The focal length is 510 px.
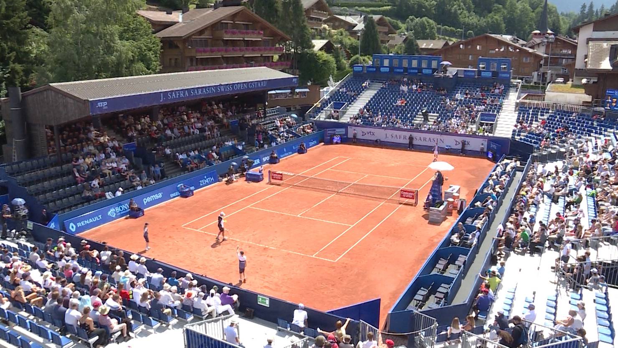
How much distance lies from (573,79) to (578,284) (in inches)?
2246

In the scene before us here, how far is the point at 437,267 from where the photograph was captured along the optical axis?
20.4 m

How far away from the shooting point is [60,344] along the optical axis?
14039 millimetres

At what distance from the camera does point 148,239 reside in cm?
2459

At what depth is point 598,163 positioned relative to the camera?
31297 mm

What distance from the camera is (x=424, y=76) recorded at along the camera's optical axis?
56500 mm

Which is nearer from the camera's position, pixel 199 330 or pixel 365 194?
pixel 199 330

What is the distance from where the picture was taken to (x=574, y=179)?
31.2 m

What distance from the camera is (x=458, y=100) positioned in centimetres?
5194

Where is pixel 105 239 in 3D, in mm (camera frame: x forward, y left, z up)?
(25172, 9986, -3196)

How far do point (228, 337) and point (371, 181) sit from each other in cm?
2286

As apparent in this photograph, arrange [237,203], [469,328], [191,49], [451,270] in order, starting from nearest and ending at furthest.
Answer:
[469,328] → [451,270] → [237,203] → [191,49]

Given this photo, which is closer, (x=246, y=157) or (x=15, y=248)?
(x=15, y=248)

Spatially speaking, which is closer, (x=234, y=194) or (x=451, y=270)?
(x=451, y=270)

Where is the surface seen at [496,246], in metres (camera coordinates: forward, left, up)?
(21.05, -7.70, -2.96)

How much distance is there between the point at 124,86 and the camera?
108 feet

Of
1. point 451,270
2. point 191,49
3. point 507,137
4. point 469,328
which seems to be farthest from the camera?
point 191,49

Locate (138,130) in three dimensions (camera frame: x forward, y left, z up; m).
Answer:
(37.16, 12.38, 3.11)

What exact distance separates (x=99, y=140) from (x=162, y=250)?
13.0 m

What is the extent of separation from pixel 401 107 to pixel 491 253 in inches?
1333

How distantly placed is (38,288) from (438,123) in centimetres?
3952

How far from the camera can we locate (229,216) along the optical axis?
28375 millimetres

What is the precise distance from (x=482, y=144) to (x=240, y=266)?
3059cm
